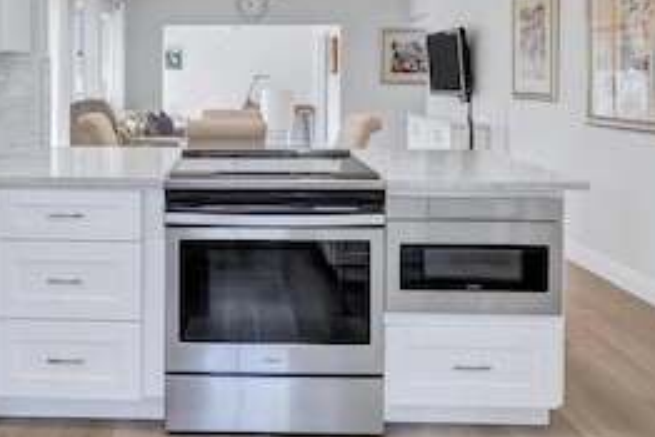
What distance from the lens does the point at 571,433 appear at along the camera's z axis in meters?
2.74

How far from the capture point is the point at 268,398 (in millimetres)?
2519

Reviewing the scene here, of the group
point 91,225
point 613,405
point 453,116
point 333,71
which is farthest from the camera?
point 333,71

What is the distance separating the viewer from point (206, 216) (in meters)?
2.37

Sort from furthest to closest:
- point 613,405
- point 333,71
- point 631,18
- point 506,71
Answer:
point 333,71, point 506,71, point 631,18, point 613,405

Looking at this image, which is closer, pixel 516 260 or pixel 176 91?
pixel 516 260

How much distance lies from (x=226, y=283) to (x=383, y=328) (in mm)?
522

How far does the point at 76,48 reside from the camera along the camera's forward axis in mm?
7289

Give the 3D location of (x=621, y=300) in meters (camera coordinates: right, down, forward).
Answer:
(1.47, 0.39, 4.26)

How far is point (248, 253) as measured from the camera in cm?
242

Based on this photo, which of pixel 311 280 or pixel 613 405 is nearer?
pixel 311 280

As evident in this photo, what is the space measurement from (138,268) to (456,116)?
5.72 meters

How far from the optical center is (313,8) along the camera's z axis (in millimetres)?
9591

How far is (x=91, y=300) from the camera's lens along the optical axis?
2.40 m

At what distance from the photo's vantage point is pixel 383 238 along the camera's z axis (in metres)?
2.46

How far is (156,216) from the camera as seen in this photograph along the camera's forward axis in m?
2.38

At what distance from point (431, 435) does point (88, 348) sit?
115cm

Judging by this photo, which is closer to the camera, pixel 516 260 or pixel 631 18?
pixel 516 260

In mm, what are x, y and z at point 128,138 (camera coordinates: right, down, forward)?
(-1952, -779, 7066)

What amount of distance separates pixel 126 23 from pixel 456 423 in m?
8.19

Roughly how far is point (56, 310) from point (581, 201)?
351 cm

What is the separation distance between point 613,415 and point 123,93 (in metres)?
8.06

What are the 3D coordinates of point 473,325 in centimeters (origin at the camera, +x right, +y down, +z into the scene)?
(44, 32, 257)
